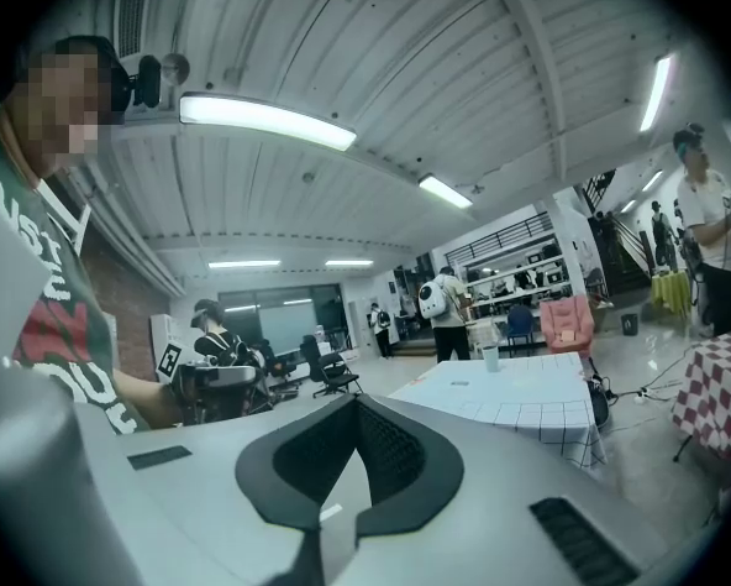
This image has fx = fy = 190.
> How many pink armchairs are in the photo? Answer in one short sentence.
There is one pink armchair.
> how far away is the spot at pixel column 410, row 388 from the camera in this shot
Tell me briefly.
Around 89 centimetres.
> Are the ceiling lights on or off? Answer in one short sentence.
The ceiling lights are on.
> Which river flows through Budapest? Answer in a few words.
The Danube
> How far from the camera would you say the spot at pixel column 346, row 390 is? Tell me briefly.
Somewhere near 305 centimetres.
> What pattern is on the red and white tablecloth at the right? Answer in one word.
Checkered
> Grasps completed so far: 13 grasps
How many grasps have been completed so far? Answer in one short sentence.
13 grasps have been completed so far.
> Can you tell how far the cup at column 490, row 356 is from the camera? Use a full sentence.
The camera is 78 centimetres from the cup at column 490, row 356.
